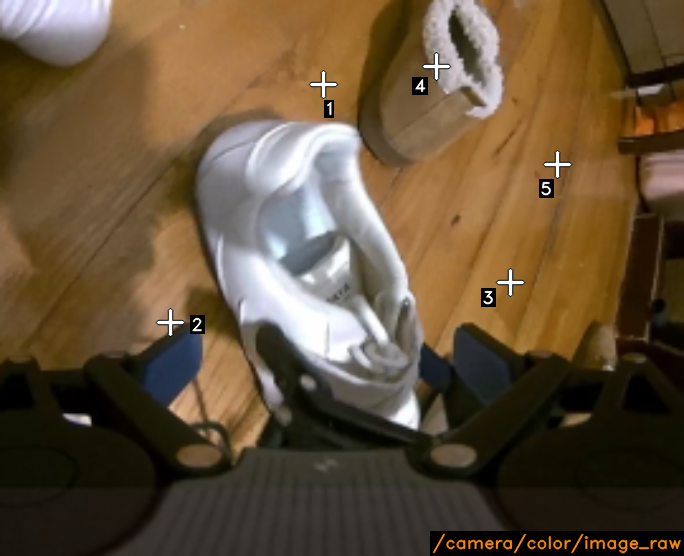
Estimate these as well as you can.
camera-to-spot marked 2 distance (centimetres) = 23.5
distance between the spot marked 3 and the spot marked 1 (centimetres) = 31.9
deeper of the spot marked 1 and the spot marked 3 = spot marked 3
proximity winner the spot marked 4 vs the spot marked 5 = spot marked 4
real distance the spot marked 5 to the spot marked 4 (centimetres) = 40.2
